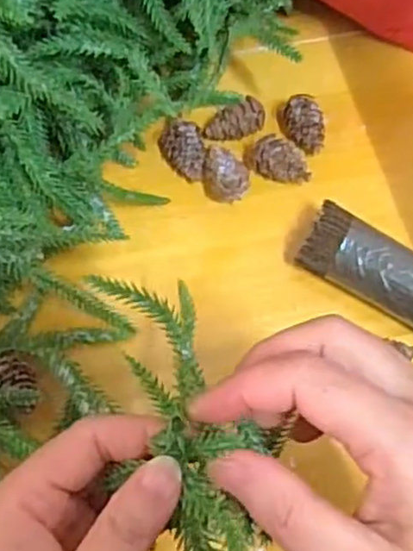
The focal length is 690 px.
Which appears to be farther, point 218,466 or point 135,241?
point 135,241

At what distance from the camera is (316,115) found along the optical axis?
403 millimetres

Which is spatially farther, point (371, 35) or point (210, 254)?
point (371, 35)

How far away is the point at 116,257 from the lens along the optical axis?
38.4cm

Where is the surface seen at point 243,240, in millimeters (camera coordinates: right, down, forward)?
(21, -20, 395)

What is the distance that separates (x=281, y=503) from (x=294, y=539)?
11 millimetres

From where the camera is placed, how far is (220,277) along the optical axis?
390mm

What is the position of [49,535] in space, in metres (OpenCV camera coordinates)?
(-0.050, 0.082, 0.218)

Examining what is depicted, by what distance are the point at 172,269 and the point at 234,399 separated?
182mm

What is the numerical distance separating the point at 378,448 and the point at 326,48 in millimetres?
321

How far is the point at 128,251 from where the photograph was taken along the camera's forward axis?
38.6 cm

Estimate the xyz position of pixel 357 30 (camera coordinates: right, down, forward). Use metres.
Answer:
(0.099, -0.161, 0.451)

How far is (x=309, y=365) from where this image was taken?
7.96 inches

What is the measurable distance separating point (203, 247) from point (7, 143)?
0.399 ft

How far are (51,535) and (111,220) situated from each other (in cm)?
20.6

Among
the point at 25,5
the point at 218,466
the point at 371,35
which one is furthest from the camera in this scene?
the point at 371,35

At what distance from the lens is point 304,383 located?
0.664ft

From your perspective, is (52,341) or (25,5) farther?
(52,341)

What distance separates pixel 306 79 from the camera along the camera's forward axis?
43.0cm

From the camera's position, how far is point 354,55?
45.7 centimetres

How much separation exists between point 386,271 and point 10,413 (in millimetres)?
200

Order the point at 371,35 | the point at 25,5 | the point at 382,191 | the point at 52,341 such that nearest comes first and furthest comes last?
1. the point at 25,5
2. the point at 52,341
3. the point at 382,191
4. the point at 371,35

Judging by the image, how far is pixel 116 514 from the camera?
21.4 centimetres
